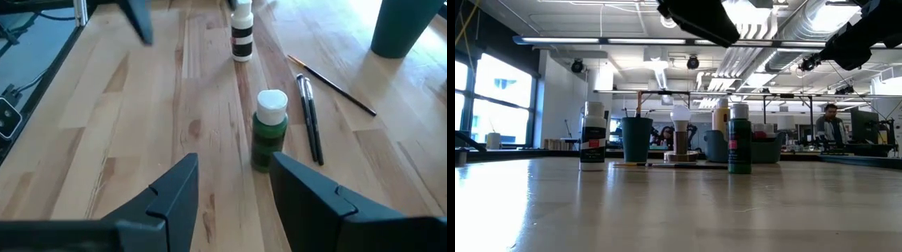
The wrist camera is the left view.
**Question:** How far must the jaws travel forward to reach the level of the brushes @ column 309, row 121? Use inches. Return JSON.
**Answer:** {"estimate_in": 8.5}

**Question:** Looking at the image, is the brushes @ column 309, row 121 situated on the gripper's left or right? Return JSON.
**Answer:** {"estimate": "right"}

